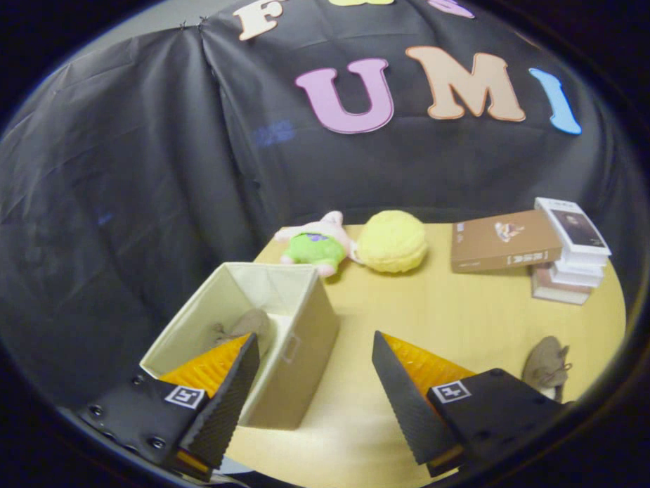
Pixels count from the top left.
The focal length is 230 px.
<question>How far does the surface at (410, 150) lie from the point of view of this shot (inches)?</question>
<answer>24.8 inches.</answer>
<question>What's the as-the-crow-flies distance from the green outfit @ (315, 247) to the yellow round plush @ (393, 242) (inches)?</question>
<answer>6.8 inches.</answer>
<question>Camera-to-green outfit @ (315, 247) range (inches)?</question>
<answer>20.1 inches.</answer>
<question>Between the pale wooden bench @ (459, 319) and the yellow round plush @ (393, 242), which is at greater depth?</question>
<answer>The yellow round plush.</answer>
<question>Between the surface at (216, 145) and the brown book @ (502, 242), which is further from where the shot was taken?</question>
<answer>The surface at (216, 145).</answer>
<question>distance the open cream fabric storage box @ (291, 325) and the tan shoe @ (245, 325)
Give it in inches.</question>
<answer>7.4 inches.</answer>
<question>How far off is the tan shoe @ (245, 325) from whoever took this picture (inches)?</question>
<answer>15.2 inches.</answer>
